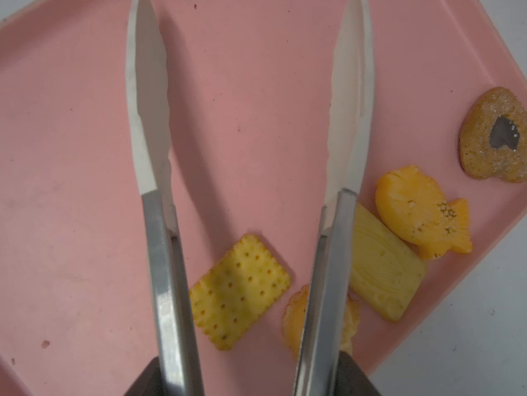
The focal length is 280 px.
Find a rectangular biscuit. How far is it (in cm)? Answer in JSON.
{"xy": [382, 268], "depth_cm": 17.6}
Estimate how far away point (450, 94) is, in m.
0.219
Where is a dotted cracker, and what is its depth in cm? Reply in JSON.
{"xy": [238, 290], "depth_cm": 16.7}
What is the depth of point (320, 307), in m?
0.090
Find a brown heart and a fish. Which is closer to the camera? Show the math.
Brown heart: at (497, 135), depth: about 20.8 cm
Fish: at (421, 209), depth: about 17.9 cm
Comparison: 17.9 < 20.8
Closer: fish
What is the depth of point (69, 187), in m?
0.164
